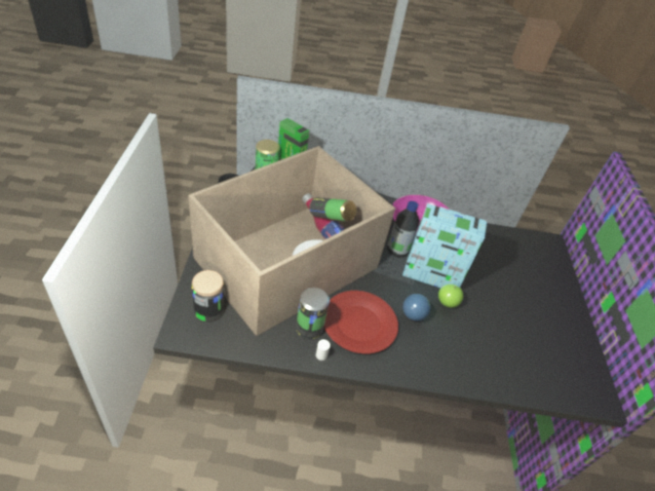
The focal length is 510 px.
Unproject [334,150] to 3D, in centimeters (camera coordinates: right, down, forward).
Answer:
(2.6, -34.8, 185.7)

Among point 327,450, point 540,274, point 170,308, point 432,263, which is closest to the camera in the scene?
point 170,308

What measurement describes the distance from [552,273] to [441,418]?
65.1cm

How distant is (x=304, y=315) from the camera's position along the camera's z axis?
3.780ft

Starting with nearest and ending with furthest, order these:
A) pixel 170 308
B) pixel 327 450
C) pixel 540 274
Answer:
pixel 170 308
pixel 540 274
pixel 327 450

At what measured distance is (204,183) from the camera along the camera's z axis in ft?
8.162

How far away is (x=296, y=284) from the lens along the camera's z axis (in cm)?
116.8

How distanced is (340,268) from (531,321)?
0.526 meters

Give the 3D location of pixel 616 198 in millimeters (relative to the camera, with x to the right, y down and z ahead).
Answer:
(752, -123, 1357)

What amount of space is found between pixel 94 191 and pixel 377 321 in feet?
5.554

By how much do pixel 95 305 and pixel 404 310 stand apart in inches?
30.02

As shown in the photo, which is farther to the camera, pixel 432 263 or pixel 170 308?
pixel 432 263

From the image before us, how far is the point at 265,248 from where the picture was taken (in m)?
1.394

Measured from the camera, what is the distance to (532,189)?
190.8cm

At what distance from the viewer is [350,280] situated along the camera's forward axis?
1.341 metres

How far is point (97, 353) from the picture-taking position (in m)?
1.273

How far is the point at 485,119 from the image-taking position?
1721mm

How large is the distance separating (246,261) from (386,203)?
0.396m

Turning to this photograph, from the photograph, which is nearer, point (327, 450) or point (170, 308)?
point (170, 308)

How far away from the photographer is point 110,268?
4.172 ft

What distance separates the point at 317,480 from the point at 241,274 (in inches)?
32.50

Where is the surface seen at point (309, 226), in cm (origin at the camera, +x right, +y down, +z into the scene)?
(-5.4, -5.6, 148.0)
